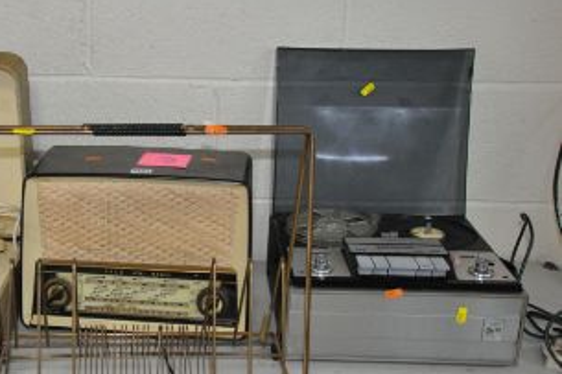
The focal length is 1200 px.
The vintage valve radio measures 0.34m across.
